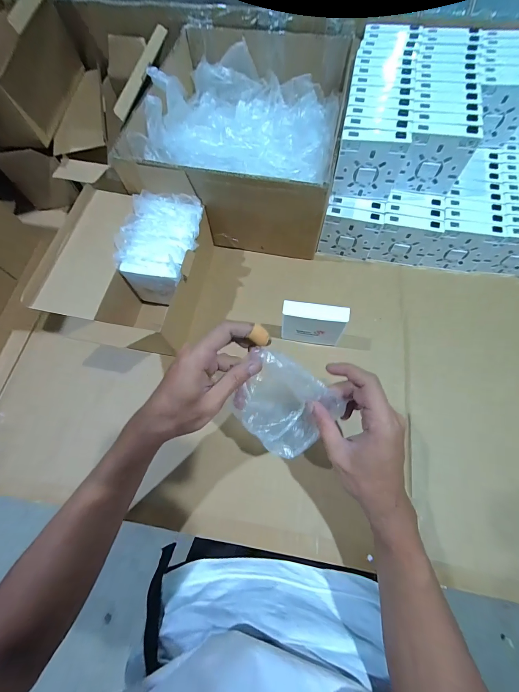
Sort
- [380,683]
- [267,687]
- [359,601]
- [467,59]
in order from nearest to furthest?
[267,687] < [380,683] < [359,601] < [467,59]

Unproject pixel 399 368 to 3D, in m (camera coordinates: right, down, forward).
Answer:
(0.210, 0.033, 0.436)

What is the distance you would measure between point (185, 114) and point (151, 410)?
0.480 m

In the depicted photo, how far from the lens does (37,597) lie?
10.14 inches

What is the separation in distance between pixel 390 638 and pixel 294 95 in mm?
787

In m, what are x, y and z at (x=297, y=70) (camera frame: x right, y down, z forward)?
(0.067, -0.492, 0.521)

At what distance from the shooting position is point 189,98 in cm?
55.3

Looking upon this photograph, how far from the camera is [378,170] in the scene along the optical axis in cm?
40.5

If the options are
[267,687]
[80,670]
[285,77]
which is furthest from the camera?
[80,670]

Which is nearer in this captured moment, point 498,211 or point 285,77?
point 498,211

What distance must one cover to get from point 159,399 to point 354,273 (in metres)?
0.388

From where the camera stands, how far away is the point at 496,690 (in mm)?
857

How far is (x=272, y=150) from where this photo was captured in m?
0.486

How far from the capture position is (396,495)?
265mm

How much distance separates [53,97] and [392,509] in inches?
29.74

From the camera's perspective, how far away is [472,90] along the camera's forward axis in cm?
39.3

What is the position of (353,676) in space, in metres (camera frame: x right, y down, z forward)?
(0.101, 0.356, 0.314)

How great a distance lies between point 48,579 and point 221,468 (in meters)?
0.198

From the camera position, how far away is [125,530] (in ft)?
3.321

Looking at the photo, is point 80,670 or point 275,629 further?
point 80,670

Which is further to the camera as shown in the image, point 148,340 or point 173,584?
point 173,584

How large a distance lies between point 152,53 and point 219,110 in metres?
0.140

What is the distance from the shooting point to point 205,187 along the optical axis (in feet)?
1.364
